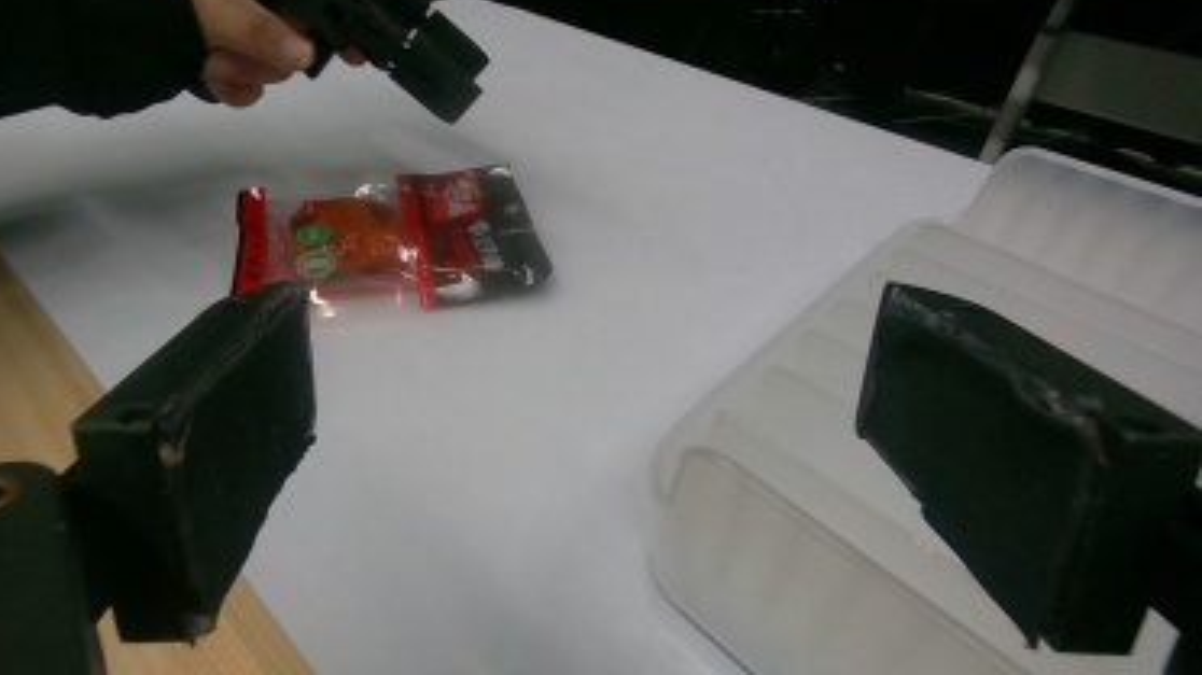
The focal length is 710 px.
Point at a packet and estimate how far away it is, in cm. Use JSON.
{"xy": [428, 234], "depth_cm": 37.3}
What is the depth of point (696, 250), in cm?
38.8
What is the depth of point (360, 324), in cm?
34.0
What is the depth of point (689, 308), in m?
0.350
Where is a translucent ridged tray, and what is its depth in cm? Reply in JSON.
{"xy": [806, 566], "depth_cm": 16.1}
